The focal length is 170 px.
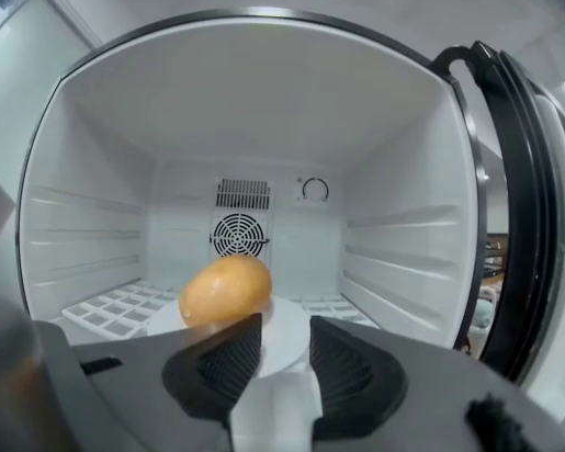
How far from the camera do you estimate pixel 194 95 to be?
0.404ft

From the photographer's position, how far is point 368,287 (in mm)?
187

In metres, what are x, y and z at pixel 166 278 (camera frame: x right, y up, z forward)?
(-0.207, -0.091, 0.252)

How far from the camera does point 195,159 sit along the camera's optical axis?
0.826 feet

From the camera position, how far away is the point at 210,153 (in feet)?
0.767

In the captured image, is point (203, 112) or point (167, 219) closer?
point (203, 112)

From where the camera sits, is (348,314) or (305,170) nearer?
(348,314)

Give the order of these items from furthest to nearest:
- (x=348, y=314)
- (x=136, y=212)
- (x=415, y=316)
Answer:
(x=136, y=212), (x=348, y=314), (x=415, y=316)

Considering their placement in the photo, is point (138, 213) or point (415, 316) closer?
point (415, 316)

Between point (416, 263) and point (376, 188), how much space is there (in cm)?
10.4

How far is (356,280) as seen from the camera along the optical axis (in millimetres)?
218

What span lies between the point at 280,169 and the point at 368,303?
24.0 cm

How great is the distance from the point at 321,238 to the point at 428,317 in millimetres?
194

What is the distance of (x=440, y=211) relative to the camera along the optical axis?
0.323ft

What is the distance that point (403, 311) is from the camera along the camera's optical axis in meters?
0.124

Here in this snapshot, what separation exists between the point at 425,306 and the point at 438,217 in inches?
2.87

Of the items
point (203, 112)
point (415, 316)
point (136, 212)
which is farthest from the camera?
point (136, 212)

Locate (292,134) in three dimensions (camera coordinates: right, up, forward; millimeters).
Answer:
(11, 111, 186)

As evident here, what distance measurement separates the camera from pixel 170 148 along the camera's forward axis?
21.1cm

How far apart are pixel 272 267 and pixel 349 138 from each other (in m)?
0.217

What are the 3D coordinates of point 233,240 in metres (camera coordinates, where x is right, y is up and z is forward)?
(-0.081, -0.024, 0.264)

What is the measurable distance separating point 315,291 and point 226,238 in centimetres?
17.5

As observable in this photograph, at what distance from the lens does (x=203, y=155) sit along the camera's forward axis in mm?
238
